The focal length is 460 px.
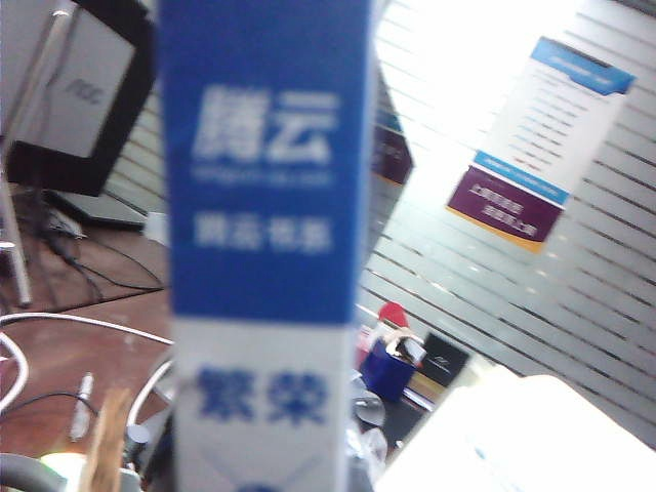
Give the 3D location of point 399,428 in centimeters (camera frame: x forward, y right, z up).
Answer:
(104.6, 14.0, -40.7)

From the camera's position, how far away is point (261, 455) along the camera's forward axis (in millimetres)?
66

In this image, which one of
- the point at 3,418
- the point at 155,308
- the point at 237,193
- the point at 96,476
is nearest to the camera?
the point at 237,193

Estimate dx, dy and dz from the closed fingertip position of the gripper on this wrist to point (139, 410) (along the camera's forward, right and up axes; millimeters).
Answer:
(562, -267, -192)

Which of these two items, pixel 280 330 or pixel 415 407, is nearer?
pixel 280 330

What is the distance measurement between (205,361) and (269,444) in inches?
0.59

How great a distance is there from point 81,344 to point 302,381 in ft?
2.643

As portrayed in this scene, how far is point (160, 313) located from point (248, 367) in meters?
1.040

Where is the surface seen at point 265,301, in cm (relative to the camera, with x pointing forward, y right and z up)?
(6.1, -0.9, -0.7)

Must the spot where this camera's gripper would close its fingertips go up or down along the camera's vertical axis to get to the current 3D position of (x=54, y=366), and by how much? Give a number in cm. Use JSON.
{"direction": "down", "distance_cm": 13.0}

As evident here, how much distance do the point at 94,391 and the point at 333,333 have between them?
705mm

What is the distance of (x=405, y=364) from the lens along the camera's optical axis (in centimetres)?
121.8

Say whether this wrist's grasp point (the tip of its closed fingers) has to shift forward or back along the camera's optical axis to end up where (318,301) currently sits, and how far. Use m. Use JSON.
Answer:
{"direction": "back", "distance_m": 0.034}

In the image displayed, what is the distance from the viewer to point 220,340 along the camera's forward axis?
0.063 meters

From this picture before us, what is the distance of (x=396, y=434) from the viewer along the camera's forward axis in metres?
1.010

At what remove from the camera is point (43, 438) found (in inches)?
20.61

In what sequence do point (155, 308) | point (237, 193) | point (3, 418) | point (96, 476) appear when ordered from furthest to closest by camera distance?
point (155, 308)
point (3, 418)
point (96, 476)
point (237, 193)

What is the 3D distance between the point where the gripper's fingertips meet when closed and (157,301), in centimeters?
106.2

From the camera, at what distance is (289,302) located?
0.200ft

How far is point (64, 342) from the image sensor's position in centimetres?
72.8

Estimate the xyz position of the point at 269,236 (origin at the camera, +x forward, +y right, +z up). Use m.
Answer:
(0.059, -0.009, 0.001)

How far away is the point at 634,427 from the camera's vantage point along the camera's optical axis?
4.919 ft

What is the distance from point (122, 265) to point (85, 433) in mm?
687

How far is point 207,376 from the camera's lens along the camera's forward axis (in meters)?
0.064

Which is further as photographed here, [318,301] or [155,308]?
[155,308]

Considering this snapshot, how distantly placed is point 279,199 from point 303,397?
2.7cm
